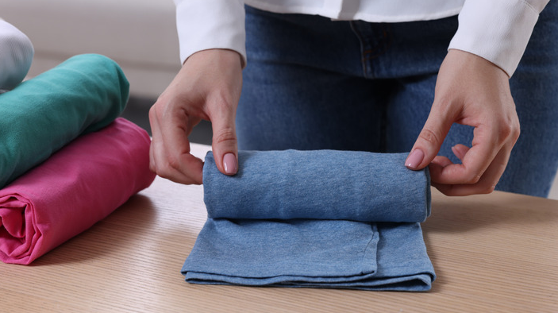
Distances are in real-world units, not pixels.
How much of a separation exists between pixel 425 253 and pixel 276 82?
0.44 m

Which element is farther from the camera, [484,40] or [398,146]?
[398,146]

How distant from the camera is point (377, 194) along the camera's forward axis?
0.55 m

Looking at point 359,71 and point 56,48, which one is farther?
point 56,48

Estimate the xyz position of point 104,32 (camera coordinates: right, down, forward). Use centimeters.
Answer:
(-60, -43, 190)

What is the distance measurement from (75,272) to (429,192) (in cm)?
36

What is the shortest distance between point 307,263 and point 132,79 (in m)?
1.64

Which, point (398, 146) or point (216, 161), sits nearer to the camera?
point (216, 161)

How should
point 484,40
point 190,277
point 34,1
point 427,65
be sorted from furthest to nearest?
1. point 34,1
2. point 427,65
3. point 484,40
4. point 190,277

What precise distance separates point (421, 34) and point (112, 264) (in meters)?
0.50

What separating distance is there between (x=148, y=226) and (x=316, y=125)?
37 cm

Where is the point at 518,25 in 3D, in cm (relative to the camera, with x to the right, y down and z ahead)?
(26, -14, 61)

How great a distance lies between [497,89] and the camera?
576 mm

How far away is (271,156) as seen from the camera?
583mm

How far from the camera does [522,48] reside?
2.04 feet

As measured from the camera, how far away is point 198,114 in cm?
63

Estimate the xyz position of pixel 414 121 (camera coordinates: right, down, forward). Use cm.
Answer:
(21, -5, 85)

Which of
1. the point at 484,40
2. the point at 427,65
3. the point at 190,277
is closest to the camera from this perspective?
the point at 190,277

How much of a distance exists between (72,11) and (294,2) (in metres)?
1.40

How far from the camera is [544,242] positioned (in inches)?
22.9

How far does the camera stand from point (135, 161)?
0.66m

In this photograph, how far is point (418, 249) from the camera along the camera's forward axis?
1.74 ft

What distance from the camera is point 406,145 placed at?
89cm
